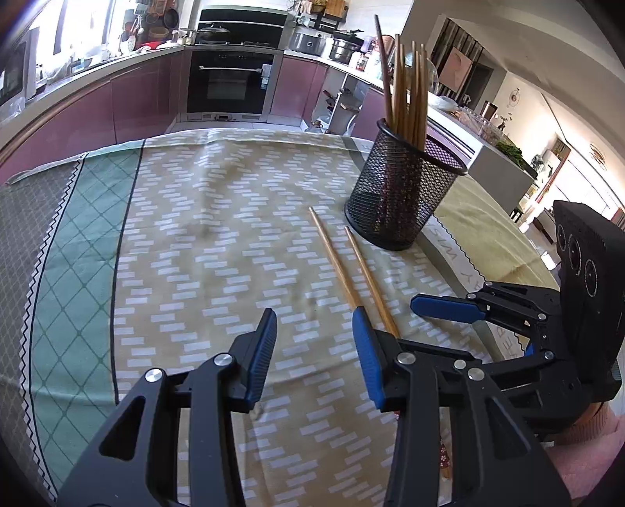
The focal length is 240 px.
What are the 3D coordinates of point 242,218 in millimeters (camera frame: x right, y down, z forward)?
(-59, -28, 192)

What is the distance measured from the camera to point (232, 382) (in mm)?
68

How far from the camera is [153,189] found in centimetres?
18.3

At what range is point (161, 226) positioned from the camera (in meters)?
0.163

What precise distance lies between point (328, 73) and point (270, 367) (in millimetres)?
2194

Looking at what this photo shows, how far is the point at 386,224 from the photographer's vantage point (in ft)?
0.664

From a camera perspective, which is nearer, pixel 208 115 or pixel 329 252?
pixel 329 252

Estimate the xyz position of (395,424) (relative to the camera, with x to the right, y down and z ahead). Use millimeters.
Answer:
(51, 107, 115)

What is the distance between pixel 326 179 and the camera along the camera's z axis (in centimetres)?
26.6

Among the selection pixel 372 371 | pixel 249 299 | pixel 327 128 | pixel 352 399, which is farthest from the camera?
pixel 327 128

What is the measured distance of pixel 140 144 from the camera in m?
0.202

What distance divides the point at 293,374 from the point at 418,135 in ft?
0.744

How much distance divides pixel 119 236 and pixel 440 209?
375 mm

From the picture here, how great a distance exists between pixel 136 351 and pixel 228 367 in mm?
82

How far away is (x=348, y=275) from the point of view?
7.23 inches

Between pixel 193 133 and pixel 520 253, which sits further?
pixel 520 253

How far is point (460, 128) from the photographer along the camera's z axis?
0.629 m

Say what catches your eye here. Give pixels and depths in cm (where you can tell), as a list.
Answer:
- oven (231, 82): 170.2 cm
- black mesh cup (402, 191)
- patterned cloth (219, 234): 17.6 cm
